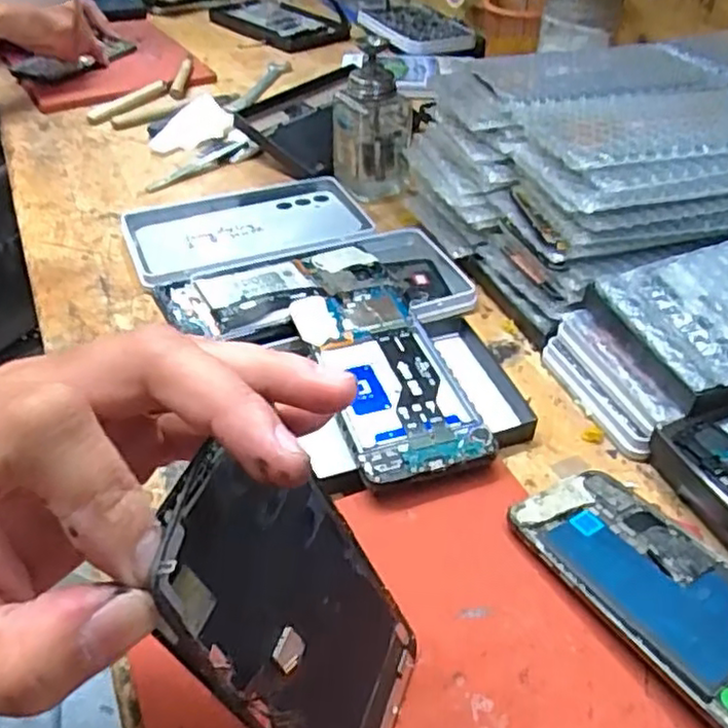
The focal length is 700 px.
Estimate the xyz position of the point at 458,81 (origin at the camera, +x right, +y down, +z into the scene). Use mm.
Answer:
(66, -194, 489)

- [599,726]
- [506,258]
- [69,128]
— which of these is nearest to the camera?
[599,726]

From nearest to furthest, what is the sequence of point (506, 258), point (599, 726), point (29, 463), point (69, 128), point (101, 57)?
point (29, 463) < point (599, 726) < point (506, 258) < point (69, 128) < point (101, 57)

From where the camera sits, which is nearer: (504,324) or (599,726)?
(599,726)

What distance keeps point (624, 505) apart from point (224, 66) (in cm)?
71.0

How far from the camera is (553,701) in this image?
27.7 centimetres

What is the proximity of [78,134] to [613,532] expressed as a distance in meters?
0.62

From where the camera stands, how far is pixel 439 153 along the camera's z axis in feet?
1.68

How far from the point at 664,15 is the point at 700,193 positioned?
0.910 ft

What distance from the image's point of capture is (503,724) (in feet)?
0.89

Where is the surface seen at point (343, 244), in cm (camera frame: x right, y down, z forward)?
(-1.4, -8.8, 52.7)

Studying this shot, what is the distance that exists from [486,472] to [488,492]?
0.44 inches

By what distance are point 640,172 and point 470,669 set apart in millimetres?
278

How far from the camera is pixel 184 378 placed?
0.18m

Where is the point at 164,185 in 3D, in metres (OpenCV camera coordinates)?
(-0.171, -0.153, 0.619)

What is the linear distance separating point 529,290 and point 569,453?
119mm

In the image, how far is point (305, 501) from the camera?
229 millimetres

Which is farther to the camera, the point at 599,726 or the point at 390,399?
the point at 390,399

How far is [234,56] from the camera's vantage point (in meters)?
0.88

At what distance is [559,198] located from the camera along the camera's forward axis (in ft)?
1.34

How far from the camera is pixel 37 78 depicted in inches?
30.62

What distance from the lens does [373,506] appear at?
0.35 meters

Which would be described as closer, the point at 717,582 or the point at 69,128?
the point at 717,582
